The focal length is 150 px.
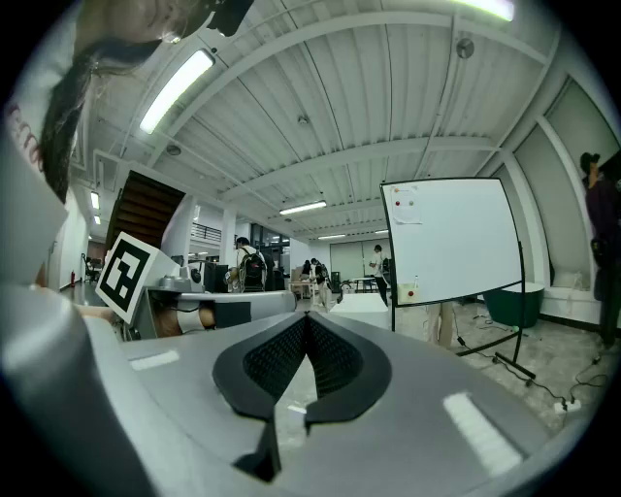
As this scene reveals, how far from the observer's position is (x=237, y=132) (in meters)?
1.30

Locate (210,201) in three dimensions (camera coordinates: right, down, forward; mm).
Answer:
(-1796, -774, 2241)

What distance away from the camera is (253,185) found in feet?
6.93

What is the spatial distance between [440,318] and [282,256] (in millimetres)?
4077

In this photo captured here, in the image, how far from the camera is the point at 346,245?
3976 mm

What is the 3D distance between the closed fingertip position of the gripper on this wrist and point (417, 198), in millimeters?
970

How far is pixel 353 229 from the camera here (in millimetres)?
3690

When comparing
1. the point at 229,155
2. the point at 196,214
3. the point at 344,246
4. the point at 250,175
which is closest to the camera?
the point at 229,155

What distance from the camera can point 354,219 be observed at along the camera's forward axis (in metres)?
3.68

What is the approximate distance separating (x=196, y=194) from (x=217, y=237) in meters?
3.92

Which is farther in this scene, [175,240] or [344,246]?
[344,246]

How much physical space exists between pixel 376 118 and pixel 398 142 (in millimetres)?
429

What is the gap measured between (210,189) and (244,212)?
839mm

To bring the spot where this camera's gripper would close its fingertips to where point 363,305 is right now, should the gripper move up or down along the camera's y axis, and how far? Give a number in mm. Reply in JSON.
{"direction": "down", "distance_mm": 673}

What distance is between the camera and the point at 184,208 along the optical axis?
6.631ft

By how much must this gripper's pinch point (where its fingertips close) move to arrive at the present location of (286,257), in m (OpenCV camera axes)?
(-0.760, 0.341, 4.381)

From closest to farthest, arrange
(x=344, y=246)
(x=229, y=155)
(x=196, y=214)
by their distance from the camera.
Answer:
(x=229, y=155), (x=344, y=246), (x=196, y=214)

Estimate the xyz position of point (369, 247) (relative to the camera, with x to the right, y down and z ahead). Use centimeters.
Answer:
(155.2, 5.4, 378.0)

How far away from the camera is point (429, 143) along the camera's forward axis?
1.18 m

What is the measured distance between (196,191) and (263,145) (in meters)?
1.33

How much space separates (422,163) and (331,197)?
1708 millimetres

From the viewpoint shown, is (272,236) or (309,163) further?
(272,236)

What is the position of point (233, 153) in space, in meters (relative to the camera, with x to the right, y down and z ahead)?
(-1.022, -1.195, 1.605)

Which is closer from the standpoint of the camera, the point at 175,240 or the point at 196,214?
the point at 175,240

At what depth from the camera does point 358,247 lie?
387.4 centimetres

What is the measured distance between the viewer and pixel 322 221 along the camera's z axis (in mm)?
3654

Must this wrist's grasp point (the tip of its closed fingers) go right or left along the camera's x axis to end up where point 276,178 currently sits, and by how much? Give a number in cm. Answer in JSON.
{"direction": "left", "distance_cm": 50.4}
